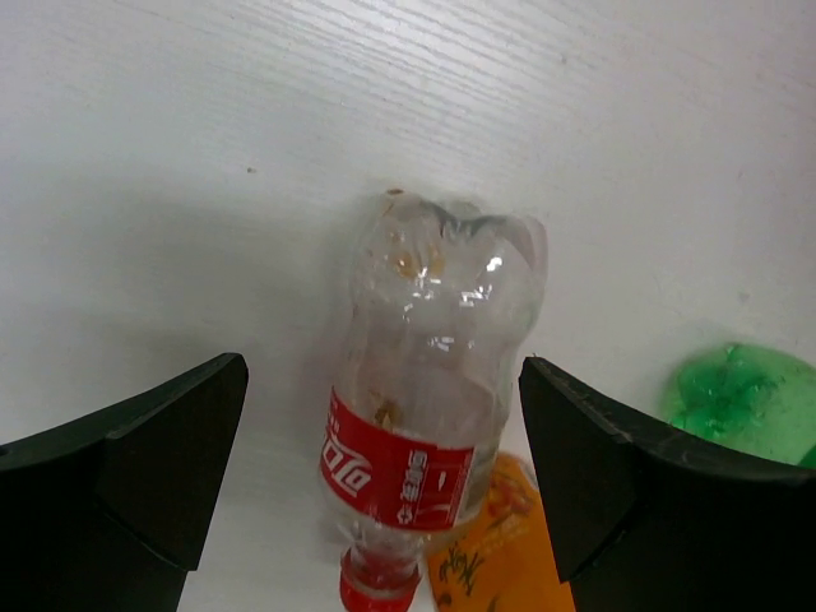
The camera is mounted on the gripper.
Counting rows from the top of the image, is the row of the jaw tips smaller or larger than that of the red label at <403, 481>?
Smaller

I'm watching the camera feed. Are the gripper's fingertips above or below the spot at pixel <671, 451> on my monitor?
Above

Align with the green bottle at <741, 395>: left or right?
right

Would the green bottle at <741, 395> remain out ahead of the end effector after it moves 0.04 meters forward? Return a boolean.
False

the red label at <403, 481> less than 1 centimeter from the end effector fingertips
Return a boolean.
False

